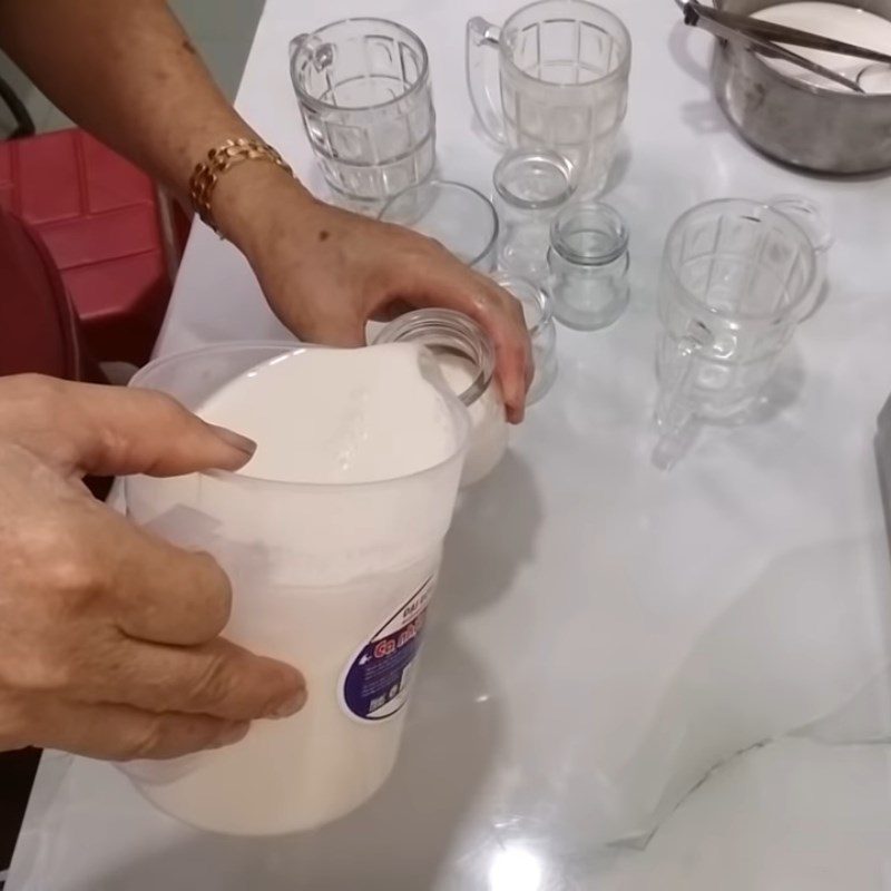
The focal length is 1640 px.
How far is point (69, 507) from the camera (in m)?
0.60
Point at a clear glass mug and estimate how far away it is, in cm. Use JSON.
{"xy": [726, 312], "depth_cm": 87.0}
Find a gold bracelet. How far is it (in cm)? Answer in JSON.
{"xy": [225, 164], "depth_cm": 91.1}
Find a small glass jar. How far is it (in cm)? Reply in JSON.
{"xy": [461, 377], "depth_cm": 77.6}
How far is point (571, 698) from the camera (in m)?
0.81
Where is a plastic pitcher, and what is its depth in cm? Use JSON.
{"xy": [302, 614], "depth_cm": 66.9}
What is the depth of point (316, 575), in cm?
65.8
